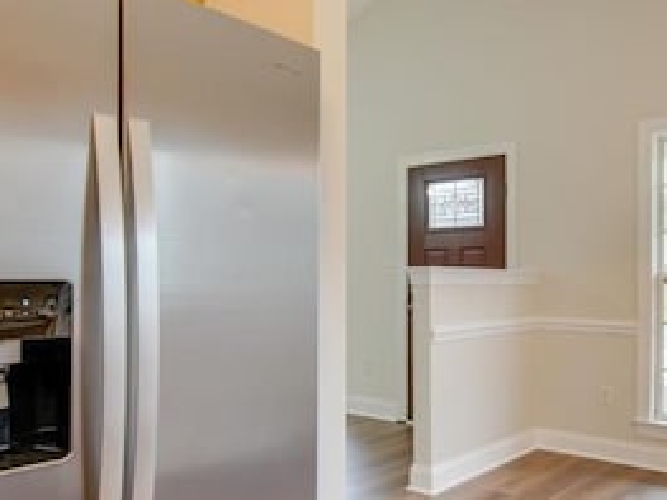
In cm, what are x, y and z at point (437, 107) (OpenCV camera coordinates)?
(86, -111, 547)

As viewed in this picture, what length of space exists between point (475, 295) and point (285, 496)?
2.71 metres

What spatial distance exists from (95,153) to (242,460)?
2.40 ft

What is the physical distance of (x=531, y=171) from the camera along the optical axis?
476 centimetres

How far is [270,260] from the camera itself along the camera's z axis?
166 cm

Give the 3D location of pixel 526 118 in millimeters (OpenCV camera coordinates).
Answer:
(1387, -921, 4809)

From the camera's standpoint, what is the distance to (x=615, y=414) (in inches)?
167

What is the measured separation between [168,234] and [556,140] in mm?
3717

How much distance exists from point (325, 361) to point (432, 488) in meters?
2.20

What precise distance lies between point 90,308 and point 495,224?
4.07 meters

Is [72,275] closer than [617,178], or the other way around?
[72,275]

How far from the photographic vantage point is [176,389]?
1.48 metres

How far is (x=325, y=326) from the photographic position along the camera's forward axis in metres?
1.92

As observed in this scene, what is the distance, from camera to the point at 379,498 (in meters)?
3.71

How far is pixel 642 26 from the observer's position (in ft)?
13.7

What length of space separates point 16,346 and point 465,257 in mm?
4318

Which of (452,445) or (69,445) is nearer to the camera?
(69,445)

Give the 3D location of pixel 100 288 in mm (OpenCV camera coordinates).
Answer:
(-418, 75, 1349)

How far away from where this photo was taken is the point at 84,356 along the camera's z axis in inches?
53.3

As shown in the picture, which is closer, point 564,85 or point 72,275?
point 72,275

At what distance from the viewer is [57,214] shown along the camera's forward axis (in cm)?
133
